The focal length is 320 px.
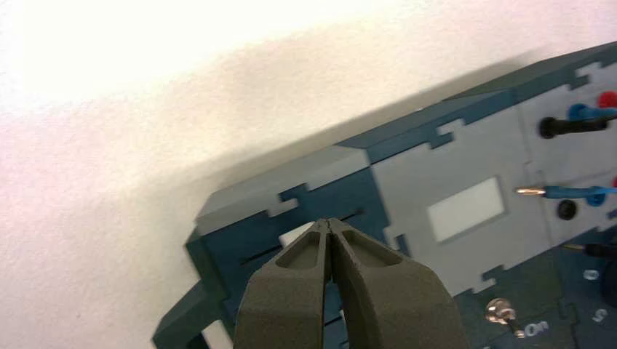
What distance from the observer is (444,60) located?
26.7 centimetres

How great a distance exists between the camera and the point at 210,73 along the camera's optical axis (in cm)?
23.6

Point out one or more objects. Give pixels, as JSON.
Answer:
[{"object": "slider", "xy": [293, 235]}]

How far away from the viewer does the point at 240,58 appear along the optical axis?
23.9 cm

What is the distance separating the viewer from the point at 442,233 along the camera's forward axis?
190 mm

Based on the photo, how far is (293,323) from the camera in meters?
0.069

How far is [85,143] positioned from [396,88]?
0.243 meters

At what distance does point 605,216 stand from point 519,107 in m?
0.101

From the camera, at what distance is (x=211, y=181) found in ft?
0.808

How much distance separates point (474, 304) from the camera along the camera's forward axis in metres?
0.199

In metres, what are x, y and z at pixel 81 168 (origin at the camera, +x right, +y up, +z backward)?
(-0.166, 0.006, -0.229)

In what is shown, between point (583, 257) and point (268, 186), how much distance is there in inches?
8.53

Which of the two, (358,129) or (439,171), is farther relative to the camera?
(358,129)

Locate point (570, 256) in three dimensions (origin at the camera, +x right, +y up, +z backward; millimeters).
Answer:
(176, -54, -208)

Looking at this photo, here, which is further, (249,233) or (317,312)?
(249,233)

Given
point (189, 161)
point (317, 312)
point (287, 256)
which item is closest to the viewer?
point (317, 312)

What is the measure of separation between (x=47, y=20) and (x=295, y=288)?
0.854 ft

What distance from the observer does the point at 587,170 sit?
20.2 centimetres
